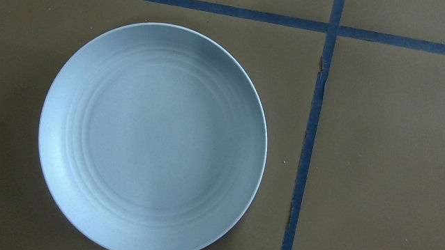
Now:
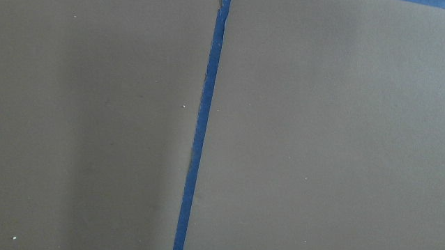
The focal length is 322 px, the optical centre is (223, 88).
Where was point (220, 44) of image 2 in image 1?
[319, 104]
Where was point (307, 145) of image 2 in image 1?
[406, 205]
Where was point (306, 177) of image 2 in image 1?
[406, 239]
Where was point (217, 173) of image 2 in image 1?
[315, 229]
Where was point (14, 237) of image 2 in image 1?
out of view
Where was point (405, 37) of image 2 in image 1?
out of view
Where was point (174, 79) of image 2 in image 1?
[276, 135]
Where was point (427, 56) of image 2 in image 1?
out of view
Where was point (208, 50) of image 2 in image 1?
[308, 109]
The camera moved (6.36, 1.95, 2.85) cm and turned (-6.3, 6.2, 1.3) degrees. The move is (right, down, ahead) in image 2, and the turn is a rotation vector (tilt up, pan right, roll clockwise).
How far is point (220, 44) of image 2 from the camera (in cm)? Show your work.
Match in image 1: (319, 104)
Lens distortion: small
Corrected for the turn = (319, 104) rotated by (6.3, -6.2, -1.3) degrees = (282, 67)
Shift in x = 282 - 220 = 62 px
Pixels from centre = 282 - 223 = 59 px
Depth = (focal length * move right - pixels from centre * move ahead) / shift = (322 * 6.36 - 59 * 2.85) / 62 = (2047.92 - 168.15) / 62 = 1879.77 / 62 = 30.3 cm
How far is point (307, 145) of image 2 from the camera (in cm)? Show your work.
Match in image 1: (406, 205)
Lens distortion: small
Corrected for the turn = (406, 205) rotated by (6.3, -6.2, -1.3) degrees = (360, 158)
Shift in x = 360 - 307 = 53 px
Pixels from centre = 360 - 223 = 137 px
Depth = (focal length * move right - pixels from centre * move ahead) / shift = (322 * 6.36 - 137 * 2.85) / 53 = (2047.92 - 390.45) / 53 = 1657.47 / 53 = 31.3 cm
